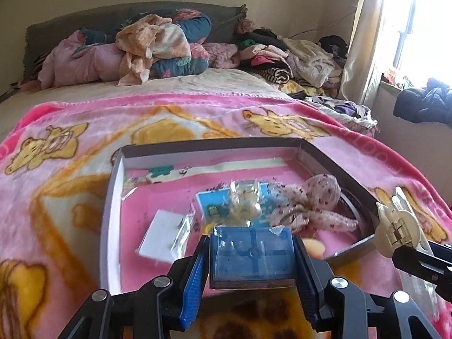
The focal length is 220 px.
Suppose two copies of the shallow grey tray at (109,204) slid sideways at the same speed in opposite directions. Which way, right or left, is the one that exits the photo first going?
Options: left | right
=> left
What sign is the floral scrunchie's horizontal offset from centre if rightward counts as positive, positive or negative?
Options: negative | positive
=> positive
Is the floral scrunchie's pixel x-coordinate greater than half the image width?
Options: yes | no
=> yes
